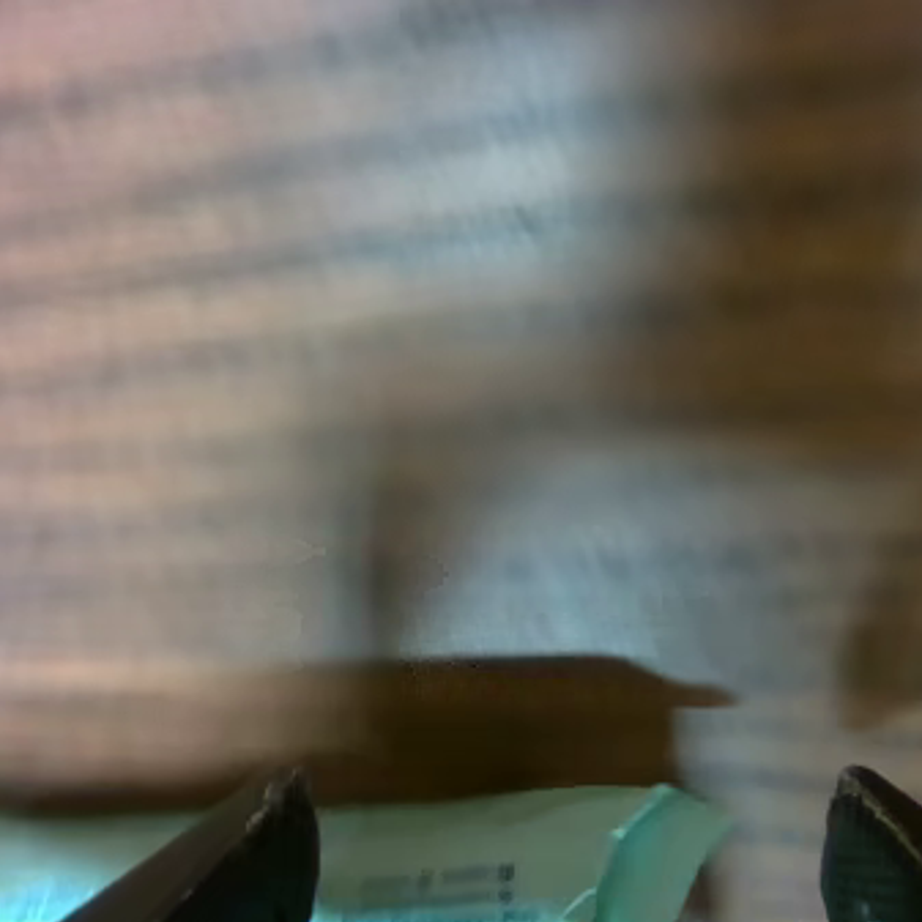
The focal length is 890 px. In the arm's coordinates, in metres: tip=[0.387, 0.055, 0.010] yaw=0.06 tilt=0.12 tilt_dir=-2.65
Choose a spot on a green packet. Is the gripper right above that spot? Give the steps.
Green packet: pixel (523, 887)
Where the gripper would land: (581, 707)
Offset right in the image ≈ -0.005 m
Offset up in the image ≈ -0.010 m
Image right, in the arm's axes = (cos(yaw), sin(yaw)) = (cos(0.06), sin(0.06)) = (0.998, 0.060)
Image up, in the arm's axes = (-sin(yaw), cos(yaw)) = (-0.060, 0.998)
Move = offset right × image right + offset up × image up = -0.005 × (0.998, 0.060) + (-0.010) × (-0.060, 0.998) = (-0.004, -0.010) m
New position = tip + move = (0.387, 0.055) + (-0.004, -0.010) = (0.383, 0.045) m
Distance to move = √((-0.004)² + (-0.010)²) = 0.011 m
Lined up (within 0.02 m)? 0.011 < 0.02, so yes
